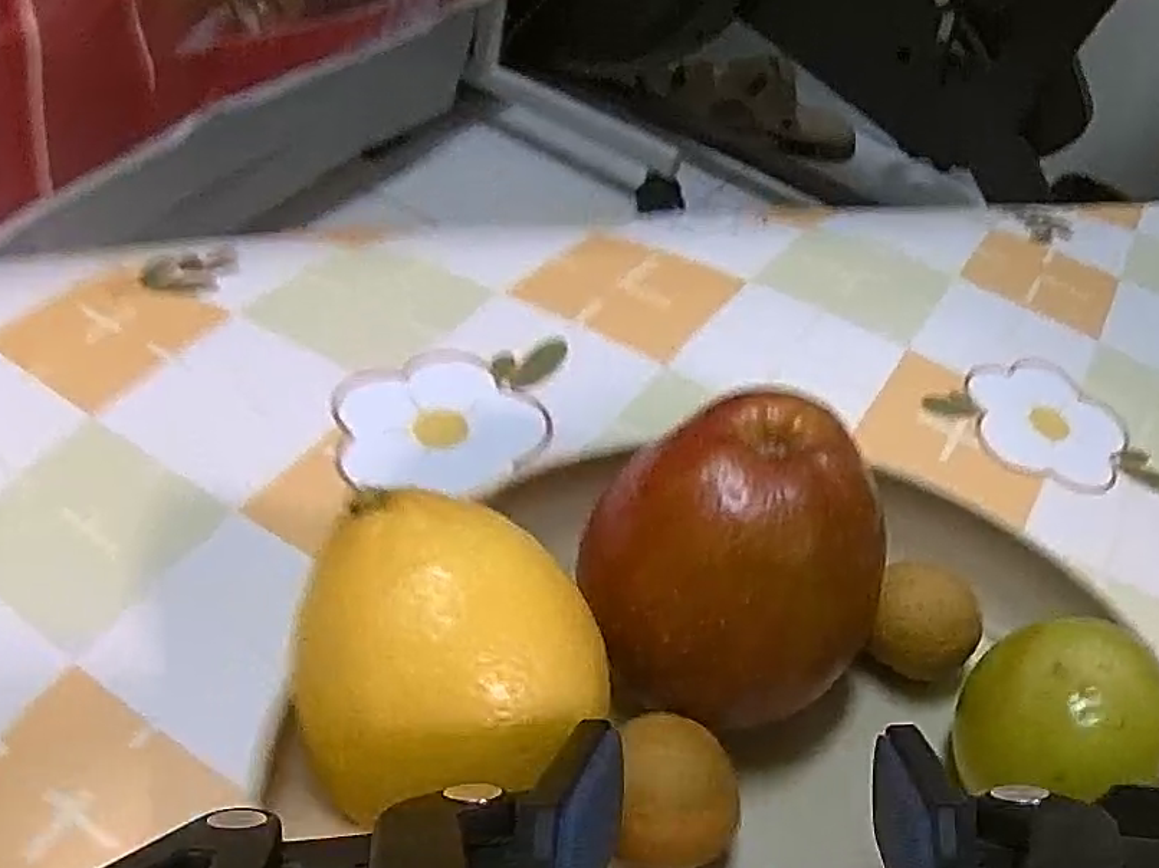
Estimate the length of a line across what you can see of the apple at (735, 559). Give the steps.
Real span ~ 5.9 cm
Edge pixels: (683, 424), (795, 712)
Span in the image = sqrt((795 - 683)**2 + (712 - 424)**2) = 309 px
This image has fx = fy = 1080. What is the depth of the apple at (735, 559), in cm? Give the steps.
Distance = focal length * real span / span in the image = 1080 * 5.9 / 309 = 20.6 cm
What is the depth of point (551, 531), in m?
0.230
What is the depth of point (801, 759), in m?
0.222
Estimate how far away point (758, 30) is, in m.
1.168
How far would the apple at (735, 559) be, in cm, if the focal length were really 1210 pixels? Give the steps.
Distance = focal length * real span / span in the image = 1210 * 5.9 / 309 = 23.1 cm
